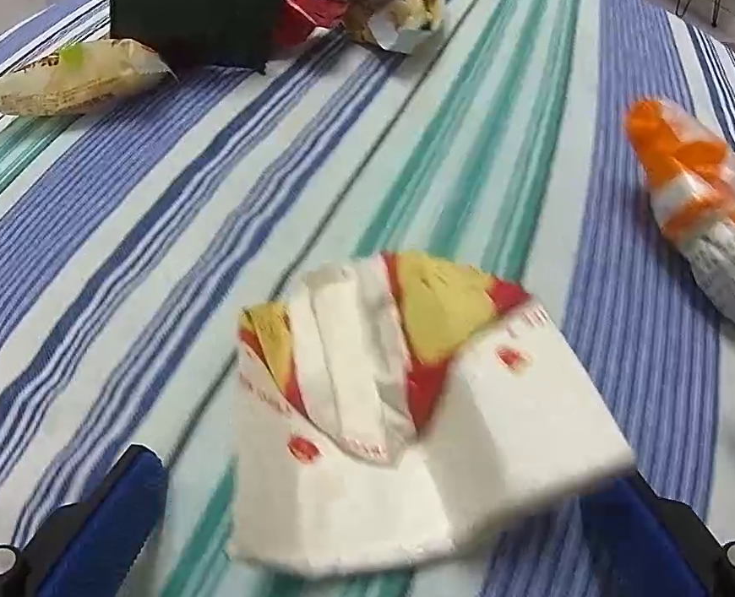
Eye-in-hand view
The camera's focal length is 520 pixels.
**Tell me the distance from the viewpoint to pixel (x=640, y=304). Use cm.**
14.2 centimeters.

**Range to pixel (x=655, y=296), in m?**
0.143 meters.

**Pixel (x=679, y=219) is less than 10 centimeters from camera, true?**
No.

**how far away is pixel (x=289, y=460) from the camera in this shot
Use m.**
0.100 meters.

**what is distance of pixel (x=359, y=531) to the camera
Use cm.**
9.5 centimeters.

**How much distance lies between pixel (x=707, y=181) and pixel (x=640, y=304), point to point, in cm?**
4.5 centimeters.

